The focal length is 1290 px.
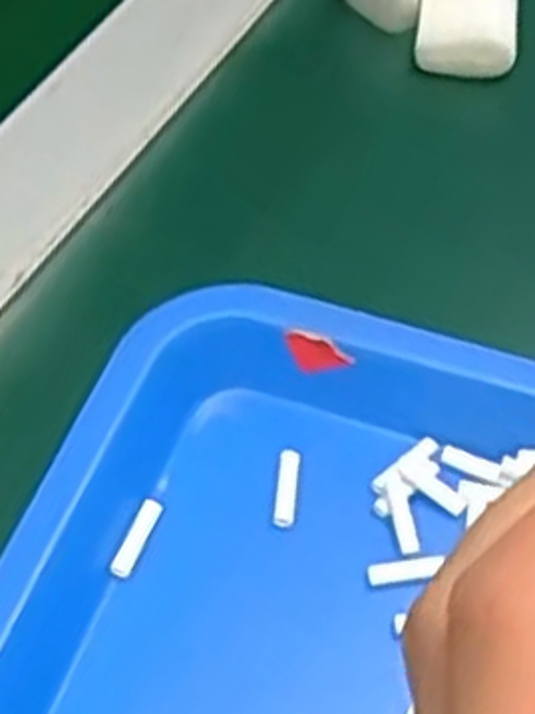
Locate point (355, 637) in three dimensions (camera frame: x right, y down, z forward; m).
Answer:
(0.024, 0.075, 0.346)

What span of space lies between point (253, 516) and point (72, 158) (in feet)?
0.523

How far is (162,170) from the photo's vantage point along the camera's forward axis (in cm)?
44.8

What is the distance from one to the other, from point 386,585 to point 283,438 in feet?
0.178

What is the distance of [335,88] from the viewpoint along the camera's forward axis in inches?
18.92

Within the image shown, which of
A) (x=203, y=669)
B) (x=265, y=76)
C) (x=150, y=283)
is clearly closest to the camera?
(x=203, y=669)

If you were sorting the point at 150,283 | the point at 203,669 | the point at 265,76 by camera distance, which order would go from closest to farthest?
1. the point at 203,669
2. the point at 150,283
3. the point at 265,76

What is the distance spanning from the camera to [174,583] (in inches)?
14.06

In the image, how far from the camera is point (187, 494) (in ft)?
1.214

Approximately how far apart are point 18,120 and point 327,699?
8.93 inches

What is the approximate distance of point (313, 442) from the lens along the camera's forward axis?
37.8cm

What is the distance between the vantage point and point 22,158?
44.3 cm

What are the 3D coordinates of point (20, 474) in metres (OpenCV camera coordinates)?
(-0.074, 0.035, 0.393)

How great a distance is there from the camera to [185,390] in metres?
0.378

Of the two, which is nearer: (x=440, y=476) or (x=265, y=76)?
(x=440, y=476)

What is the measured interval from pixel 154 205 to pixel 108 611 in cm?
15.0

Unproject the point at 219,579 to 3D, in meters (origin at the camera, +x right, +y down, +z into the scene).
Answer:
(-0.013, 0.061, 0.357)

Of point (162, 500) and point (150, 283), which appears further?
point (150, 283)

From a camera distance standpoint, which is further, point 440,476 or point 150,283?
point 150,283

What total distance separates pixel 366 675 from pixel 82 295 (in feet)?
0.513

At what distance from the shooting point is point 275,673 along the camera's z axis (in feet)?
1.125

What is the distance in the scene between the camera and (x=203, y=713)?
0.338 meters

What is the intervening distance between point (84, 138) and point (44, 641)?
0.621 feet
